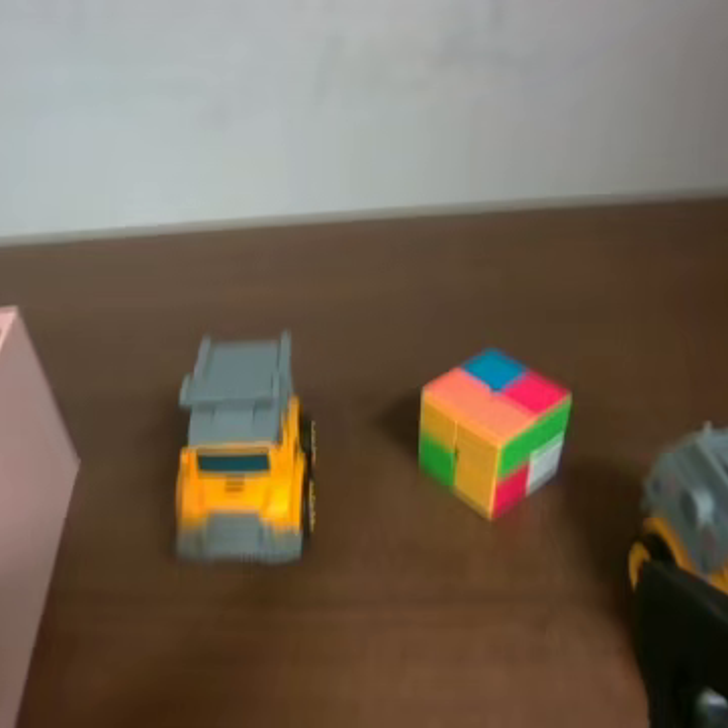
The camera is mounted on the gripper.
Q1. How far forward of the tool tip is the cube at [496, 407], along the tool axis, in mm?
A1. 195 millimetres

Q2. Is the cube at [496, 407] right of the gripper or left of it?
A2. right

